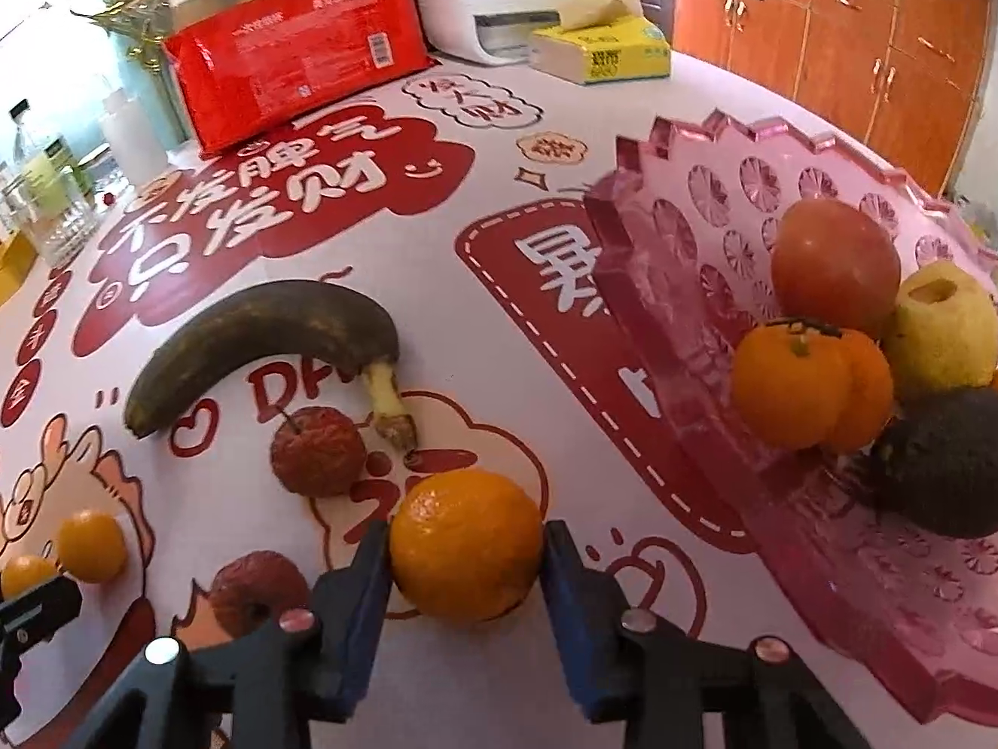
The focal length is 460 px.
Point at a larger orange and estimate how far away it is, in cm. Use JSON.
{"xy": [465, 545], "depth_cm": 9.9}
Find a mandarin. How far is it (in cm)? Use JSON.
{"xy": [791, 384], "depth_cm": 10.1}
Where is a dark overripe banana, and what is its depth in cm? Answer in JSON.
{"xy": [260, 345], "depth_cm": 18.4}
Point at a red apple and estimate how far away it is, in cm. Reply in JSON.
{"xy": [833, 266], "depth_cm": 12.5}
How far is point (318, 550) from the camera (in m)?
0.146
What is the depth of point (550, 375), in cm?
17.6
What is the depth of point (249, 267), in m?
0.243
